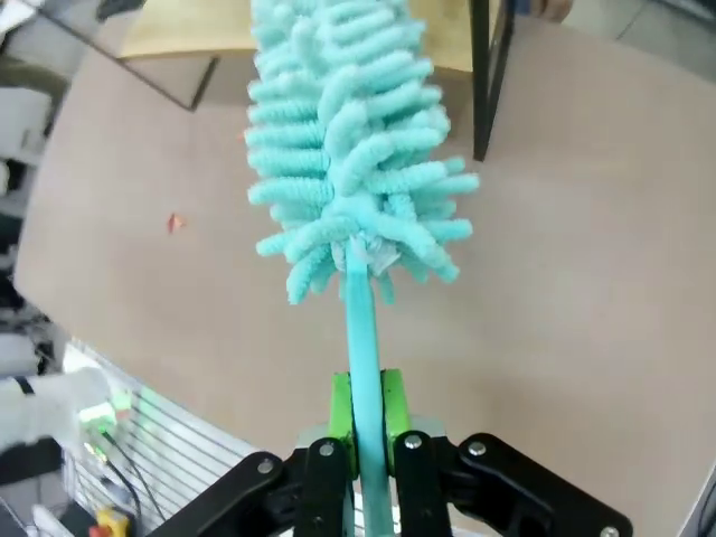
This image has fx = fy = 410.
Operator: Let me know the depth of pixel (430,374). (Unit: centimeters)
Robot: 41.8 cm
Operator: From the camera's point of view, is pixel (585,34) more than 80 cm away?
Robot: No
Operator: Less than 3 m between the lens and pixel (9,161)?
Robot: Yes
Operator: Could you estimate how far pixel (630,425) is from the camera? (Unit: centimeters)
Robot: 32.6 cm
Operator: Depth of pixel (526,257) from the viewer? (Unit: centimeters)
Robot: 38.2 cm
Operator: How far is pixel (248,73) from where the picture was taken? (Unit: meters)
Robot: 0.531 m
